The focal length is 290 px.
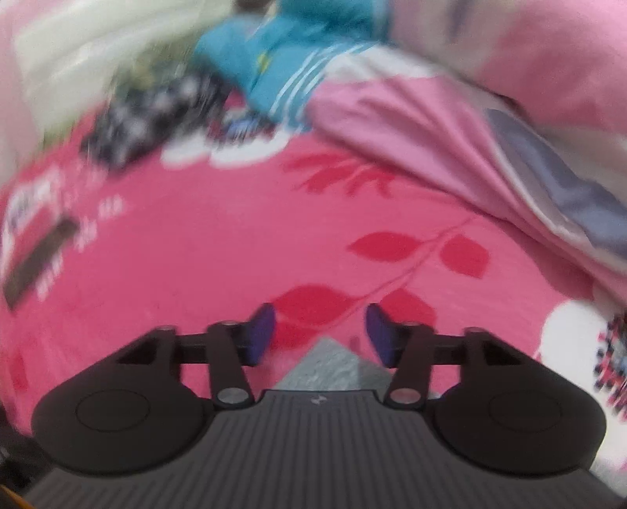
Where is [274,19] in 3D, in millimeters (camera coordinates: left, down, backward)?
(82, -417, -424)

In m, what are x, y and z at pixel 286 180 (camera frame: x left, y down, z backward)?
(0.030, -0.058, -0.268)

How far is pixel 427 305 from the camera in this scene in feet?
0.643

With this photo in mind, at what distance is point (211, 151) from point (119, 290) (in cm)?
17.7

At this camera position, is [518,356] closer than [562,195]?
Yes

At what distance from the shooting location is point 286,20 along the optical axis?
0.409 metres

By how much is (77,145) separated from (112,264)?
27.3 centimetres

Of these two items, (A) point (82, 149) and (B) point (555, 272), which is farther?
(A) point (82, 149)

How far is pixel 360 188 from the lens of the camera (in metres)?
0.265

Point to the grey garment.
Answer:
(332, 368)

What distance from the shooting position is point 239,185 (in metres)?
0.260

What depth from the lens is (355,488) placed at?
0.033m

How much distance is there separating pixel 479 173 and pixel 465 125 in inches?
1.90

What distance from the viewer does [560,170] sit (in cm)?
17.9

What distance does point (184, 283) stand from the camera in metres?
0.192

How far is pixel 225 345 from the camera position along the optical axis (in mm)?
79

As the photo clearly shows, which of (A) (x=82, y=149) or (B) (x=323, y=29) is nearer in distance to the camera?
(A) (x=82, y=149)

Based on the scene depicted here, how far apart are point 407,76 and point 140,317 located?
1.073 feet
